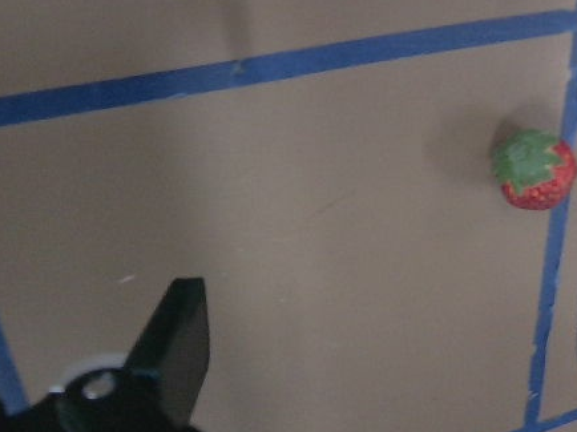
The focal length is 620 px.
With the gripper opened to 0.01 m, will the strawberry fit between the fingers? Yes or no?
No
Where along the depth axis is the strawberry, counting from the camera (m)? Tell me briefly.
0.236 m, roughly.
